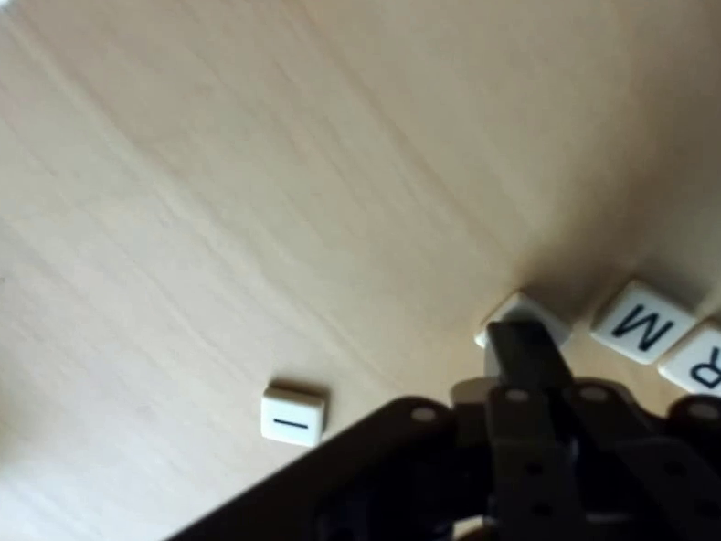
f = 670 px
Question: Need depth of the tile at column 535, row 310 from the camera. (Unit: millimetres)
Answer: 165 mm.

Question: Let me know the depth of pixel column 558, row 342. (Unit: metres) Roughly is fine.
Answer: 0.17 m.

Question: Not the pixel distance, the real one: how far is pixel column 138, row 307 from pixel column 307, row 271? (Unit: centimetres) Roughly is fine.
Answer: 5 cm.

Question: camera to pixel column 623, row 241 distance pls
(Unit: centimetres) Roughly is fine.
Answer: 15 cm.

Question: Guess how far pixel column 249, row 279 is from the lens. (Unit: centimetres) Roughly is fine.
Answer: 18 cm.

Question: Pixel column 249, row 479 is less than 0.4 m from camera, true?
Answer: Yes.

